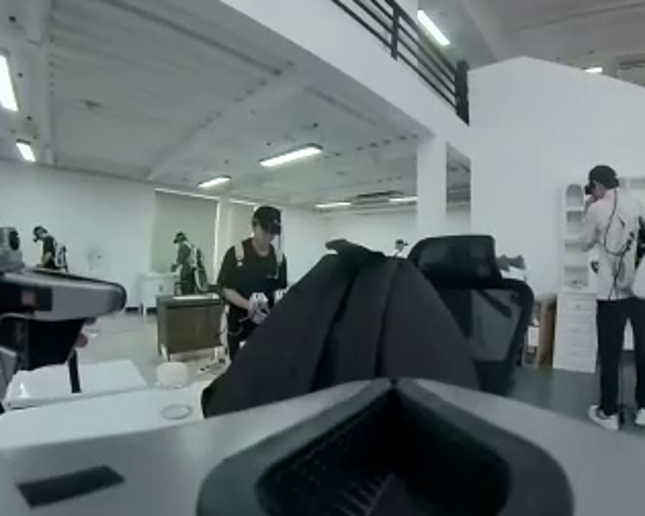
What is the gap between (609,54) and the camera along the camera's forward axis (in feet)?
13.154

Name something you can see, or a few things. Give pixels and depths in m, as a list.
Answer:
- backpack [342,324]: 0.283 m

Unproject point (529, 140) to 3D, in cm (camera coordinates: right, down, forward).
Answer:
(233.0, -133.7, 281.9)

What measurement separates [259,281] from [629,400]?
2.867 metres

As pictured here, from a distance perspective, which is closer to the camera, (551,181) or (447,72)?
(551,181)

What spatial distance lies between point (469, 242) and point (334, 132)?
303.8cm

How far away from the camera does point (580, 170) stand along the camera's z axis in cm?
239.9

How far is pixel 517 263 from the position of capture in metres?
2.726

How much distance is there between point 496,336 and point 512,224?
276.2 centimetres

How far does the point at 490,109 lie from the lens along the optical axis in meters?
3.198

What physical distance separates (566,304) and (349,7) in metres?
3.338

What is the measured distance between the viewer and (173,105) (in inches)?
118.36

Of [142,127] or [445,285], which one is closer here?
[445,285]

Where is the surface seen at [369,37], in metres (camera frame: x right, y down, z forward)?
(0.312, -1.821, 2.157)

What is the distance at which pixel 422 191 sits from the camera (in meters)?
2.979

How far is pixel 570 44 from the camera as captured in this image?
13.966ft

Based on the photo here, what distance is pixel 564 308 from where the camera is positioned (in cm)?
224.4

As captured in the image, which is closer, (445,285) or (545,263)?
(445,285)
